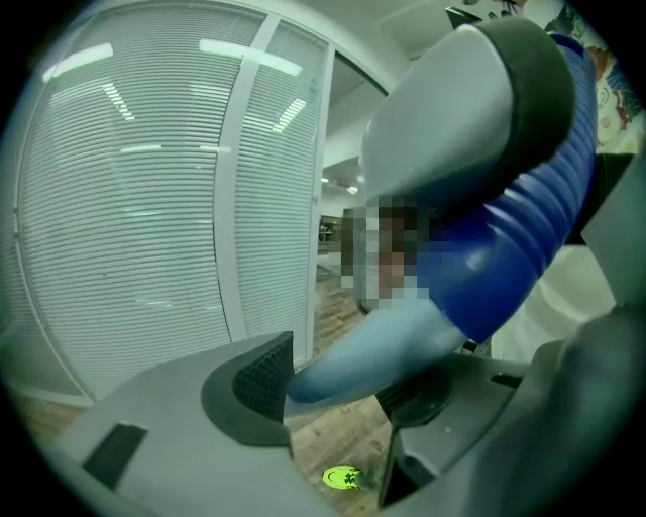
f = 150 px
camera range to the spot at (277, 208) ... 0.73 meters
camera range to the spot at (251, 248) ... 0.70 meters
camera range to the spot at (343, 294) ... 2.34 meters
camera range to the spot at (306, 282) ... 0.95 meters
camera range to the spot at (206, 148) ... 0.46 meters
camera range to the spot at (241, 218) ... 0.64 meters
